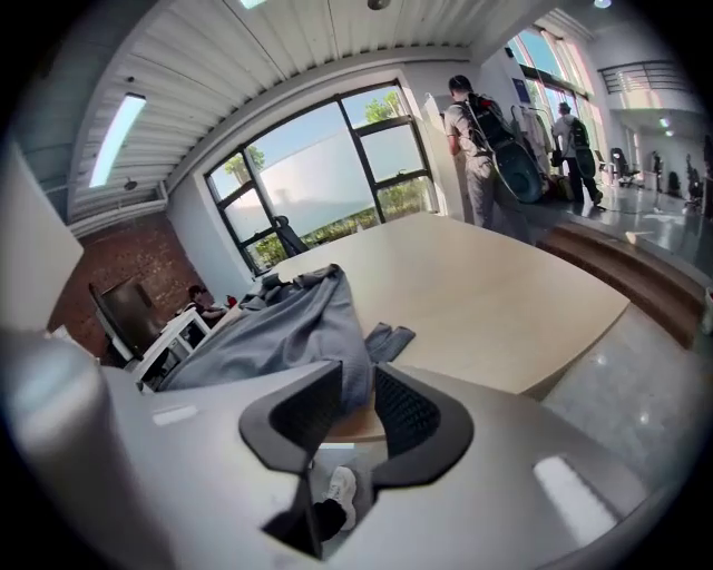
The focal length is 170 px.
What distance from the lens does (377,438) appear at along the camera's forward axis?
12.4 centimetres

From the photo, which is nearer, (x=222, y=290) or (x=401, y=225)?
(x=401, y=225)

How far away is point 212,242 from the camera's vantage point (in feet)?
7.565

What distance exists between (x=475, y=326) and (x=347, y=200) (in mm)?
2592

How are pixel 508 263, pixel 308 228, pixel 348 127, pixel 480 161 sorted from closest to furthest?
pixel 508 263 → pixel 480 161 → pixel 348 127 → pixel 308 228

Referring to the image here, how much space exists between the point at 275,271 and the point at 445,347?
94.4 cm

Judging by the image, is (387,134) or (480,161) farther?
(387,134)

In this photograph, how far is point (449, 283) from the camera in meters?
0.275

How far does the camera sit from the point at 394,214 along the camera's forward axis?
8.177 ft

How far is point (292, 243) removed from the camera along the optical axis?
1834mm

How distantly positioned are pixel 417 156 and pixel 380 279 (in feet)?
8.537

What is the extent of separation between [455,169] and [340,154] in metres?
1.577

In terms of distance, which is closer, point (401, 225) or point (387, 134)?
point (401, 225)

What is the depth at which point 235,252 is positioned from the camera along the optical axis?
2552 mm

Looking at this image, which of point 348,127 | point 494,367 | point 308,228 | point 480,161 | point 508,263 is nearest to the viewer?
point 494,367

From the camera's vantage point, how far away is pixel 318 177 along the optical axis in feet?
7.324

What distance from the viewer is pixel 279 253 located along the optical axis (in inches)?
109.51

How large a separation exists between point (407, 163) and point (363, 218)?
106.9 cm

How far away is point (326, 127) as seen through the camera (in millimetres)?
1881

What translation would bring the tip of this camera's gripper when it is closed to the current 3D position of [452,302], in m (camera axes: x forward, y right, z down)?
(0.128, 0.144, -0.022)

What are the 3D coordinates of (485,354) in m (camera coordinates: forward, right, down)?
(0.151, 0.135, 0.080)

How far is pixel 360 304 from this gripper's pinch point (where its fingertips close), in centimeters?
21.0

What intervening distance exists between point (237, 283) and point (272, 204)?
1.553 m

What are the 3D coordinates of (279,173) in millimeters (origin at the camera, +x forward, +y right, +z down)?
(2167, -1276, -1673)

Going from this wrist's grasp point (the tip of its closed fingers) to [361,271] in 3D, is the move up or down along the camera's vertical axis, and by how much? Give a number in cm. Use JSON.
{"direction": "up", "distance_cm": 8.2}

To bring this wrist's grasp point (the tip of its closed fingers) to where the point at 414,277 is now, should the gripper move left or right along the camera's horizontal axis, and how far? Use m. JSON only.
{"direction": "right", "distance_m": 0.114}

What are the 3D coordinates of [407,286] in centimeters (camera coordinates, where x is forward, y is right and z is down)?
(31.4, 8.6, 1.0)
